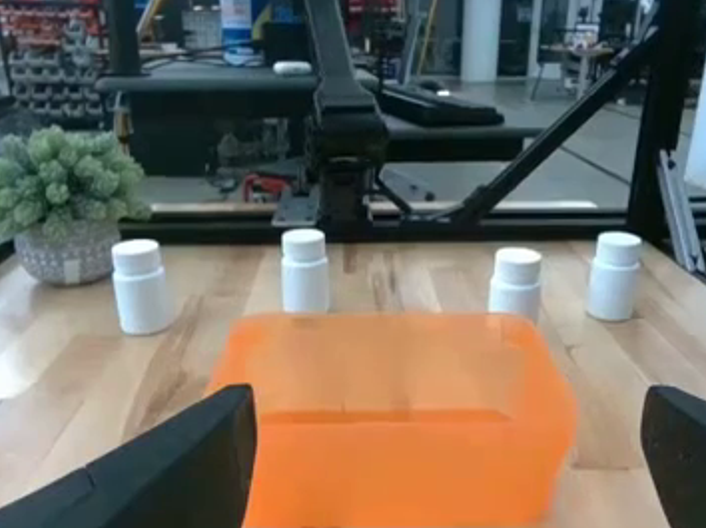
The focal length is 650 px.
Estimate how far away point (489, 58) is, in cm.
393.9
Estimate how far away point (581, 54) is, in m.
3.974
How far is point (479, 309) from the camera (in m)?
0.626
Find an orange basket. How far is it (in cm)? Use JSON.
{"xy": [417, 403], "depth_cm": 44.9}
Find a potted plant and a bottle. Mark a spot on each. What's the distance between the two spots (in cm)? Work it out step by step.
Potted plant: at (54, 204), depth ≈ 60.9 cm
Bottle: at (142, 295), depth ≈ 54.4 cm
Difference across the image ≈ 14.0 cm
Depth difference = 60.9 − 54.4 = 6.5 cm
Total distance = √(difference across the image² + depth difference²) = √(14.0² + 6.5²) = 15.4 cm
